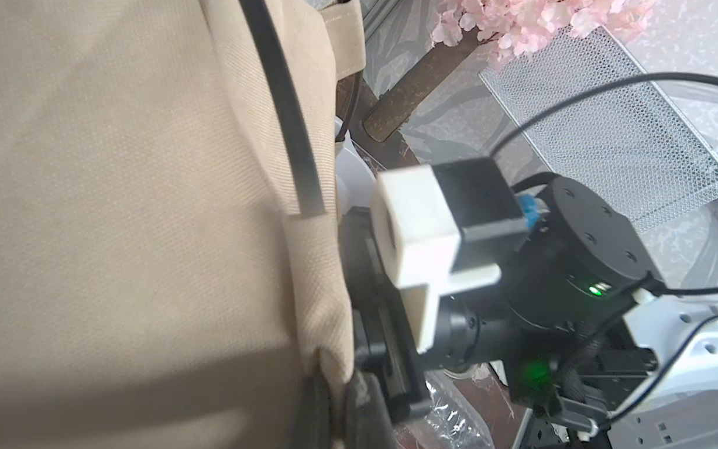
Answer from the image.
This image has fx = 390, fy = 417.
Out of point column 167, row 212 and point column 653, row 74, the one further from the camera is point column 653, row 74.
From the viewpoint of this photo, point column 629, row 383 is 9.4 inches away.
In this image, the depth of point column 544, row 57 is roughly 27.6 inches.
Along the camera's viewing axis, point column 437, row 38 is 23.1 inches out.
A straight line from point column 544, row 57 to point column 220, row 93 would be 29.9 inches long.
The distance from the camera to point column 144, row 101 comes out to 3.1 inches.
